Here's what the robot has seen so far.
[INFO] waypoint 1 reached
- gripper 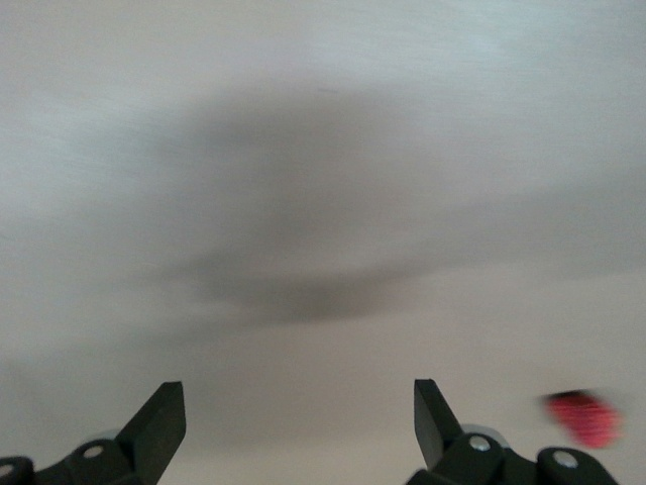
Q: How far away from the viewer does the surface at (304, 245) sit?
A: 24.3 centimetres
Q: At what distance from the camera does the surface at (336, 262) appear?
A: 24.5 centimetres
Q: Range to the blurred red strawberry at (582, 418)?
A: 24.8 centimetres
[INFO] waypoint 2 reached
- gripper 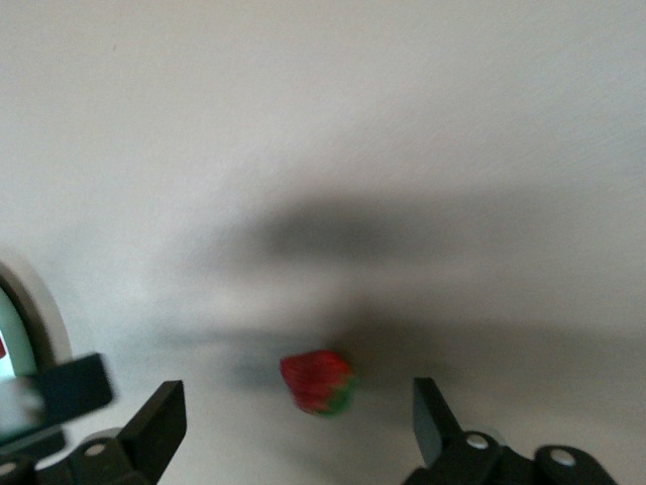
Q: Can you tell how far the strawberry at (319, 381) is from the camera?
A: 19.8 centimetres
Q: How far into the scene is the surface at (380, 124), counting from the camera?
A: 17.4 centimetres
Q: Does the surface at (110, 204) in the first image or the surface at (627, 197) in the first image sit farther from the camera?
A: the surface at (110, 204) in the first image
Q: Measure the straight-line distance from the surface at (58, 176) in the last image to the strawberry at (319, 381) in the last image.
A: 26.7 centimetres
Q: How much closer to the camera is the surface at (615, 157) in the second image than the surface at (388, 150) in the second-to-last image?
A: 8.1 centimetres
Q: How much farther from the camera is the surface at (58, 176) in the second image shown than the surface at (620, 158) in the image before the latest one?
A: 10.5 centimetres
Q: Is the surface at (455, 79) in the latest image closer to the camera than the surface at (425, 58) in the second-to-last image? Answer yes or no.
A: yes
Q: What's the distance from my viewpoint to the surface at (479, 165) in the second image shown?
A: 15.7 centimetres
